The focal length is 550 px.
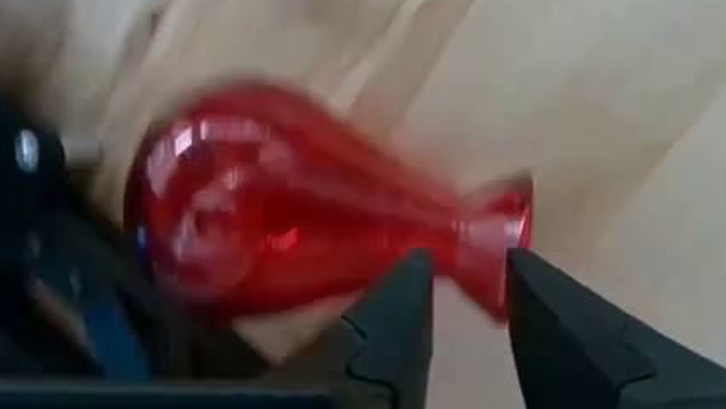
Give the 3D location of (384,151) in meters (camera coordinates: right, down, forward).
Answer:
(0.008, -0.018, 0.186)

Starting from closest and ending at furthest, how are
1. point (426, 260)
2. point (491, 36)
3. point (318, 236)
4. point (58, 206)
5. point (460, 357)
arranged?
point (426, 260), point (318, 236), point (491, 36), point (460, 357), point (58, 206)

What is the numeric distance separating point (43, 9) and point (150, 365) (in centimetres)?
14.6

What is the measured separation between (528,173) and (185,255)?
0.338 feet

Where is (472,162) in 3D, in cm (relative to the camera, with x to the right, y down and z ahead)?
(3.6, -1.4, 17.6)

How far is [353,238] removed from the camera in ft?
0.481

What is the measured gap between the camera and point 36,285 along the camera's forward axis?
220 mm

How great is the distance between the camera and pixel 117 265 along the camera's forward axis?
208 mm

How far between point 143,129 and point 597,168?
16.6cm

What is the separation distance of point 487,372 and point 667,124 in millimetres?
99

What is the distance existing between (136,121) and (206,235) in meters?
0.094

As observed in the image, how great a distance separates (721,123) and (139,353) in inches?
7.59

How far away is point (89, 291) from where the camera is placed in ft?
0.664

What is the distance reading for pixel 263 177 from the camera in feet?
0.476

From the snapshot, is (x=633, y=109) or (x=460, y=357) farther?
(x=460, y=357)

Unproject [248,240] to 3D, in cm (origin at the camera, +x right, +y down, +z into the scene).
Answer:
(-2.9, 0.9, 14.5)

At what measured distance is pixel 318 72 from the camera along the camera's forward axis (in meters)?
0.190

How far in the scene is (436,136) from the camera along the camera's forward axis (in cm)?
17.9

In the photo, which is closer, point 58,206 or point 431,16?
point 431,16

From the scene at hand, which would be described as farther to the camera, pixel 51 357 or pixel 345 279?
pixel 51 357

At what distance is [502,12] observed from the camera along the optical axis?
0.165 meters

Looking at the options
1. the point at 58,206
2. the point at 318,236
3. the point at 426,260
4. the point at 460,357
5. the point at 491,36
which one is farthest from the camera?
the point at 58,206

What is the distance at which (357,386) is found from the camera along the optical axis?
0.057 meters
